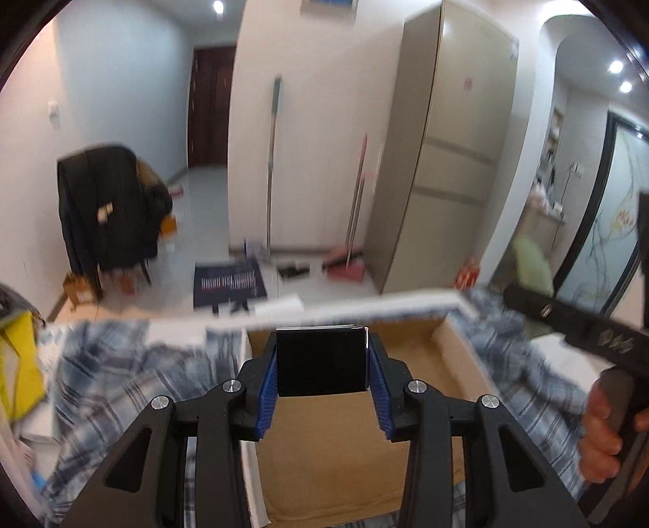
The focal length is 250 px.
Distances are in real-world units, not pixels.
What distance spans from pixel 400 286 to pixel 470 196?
0.672 m

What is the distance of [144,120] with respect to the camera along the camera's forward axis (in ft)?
5.926

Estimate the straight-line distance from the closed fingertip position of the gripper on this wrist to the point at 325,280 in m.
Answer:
1.432

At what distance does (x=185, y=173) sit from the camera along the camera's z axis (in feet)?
10.632

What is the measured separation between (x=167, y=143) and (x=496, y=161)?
11.869 feet

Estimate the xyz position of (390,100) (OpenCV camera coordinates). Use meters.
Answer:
(0.400, -1.050, 1.205)

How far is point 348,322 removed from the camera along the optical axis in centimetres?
32.4

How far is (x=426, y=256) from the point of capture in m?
1.339

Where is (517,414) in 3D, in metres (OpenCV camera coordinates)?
(0.252, 0.183, 0.212)

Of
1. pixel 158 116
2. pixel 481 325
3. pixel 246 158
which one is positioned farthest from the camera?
pixel 158 116

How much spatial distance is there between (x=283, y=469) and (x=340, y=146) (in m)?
1.517

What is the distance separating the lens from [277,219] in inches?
62.00

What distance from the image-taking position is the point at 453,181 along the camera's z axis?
1.068 m

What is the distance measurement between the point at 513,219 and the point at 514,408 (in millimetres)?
1657

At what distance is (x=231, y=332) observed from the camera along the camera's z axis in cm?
28.1

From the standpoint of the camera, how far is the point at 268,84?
106.7cm

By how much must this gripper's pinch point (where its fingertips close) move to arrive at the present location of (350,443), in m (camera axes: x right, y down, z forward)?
(0.024, 0.120, 0.059)

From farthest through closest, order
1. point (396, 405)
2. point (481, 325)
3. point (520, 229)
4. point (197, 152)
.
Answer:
point (197, 152)
point (520, 229)
point (481, 325)
point (396, 405)

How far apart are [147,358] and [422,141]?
119.8 centimetres

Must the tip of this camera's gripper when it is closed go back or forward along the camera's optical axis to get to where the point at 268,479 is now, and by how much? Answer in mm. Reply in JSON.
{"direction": "forward", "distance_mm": 21}

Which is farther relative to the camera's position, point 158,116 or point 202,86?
point 202,86

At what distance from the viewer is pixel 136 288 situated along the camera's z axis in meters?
1.229

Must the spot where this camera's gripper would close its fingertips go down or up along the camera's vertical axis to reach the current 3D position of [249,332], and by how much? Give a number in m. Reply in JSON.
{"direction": "down", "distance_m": 0.021}

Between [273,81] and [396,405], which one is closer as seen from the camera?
[396,405]

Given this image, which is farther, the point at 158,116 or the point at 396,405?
the point at 158,116

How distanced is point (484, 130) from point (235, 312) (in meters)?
1.604

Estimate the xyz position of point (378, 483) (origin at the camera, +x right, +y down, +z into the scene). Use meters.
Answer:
(0.048, 0.184, 0.158)
